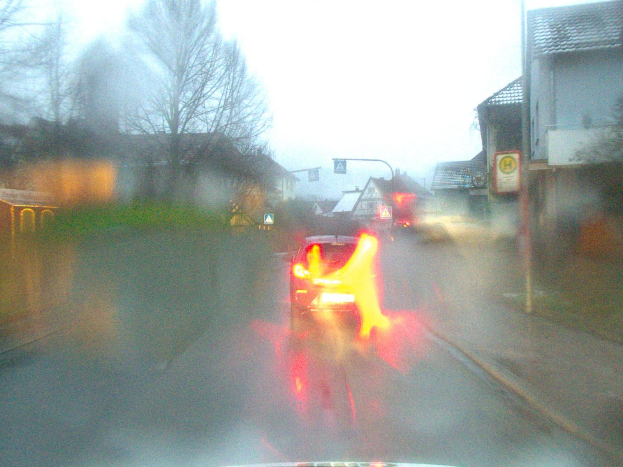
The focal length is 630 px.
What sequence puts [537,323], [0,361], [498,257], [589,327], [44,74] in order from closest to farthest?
1. [0,361]
2. [589,327]
3. [537,323]
4. [44,74]
5. [498,257]

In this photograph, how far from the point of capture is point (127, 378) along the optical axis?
679 cm

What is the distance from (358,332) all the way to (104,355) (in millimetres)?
3935

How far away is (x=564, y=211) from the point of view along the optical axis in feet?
64.7

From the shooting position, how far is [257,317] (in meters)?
11.6

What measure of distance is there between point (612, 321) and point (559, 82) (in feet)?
42.1

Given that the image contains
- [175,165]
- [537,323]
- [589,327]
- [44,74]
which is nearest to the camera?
[589,327]

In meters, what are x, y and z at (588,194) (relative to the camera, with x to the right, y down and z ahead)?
(8.65, -1.15, 19.60)

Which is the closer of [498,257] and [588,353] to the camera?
[588,353]

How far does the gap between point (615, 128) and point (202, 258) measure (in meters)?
16.3

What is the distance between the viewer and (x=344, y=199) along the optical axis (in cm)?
4120

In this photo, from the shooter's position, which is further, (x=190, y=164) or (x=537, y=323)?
(x=190, y=164)

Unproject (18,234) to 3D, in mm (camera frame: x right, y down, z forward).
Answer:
(-8697, 28, 18728)

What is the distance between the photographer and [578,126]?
19.7m

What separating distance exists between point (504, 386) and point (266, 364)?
2700 mm

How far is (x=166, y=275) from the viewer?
20413 millimetres

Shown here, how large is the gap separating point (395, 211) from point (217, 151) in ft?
53.2

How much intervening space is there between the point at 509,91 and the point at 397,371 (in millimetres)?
30346

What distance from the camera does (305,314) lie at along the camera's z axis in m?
10.1

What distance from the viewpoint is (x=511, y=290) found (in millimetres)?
13841

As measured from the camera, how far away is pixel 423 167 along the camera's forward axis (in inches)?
1598

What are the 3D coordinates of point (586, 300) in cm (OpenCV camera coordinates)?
(495, 114, 1130)

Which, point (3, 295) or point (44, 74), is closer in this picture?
point (3, 295)
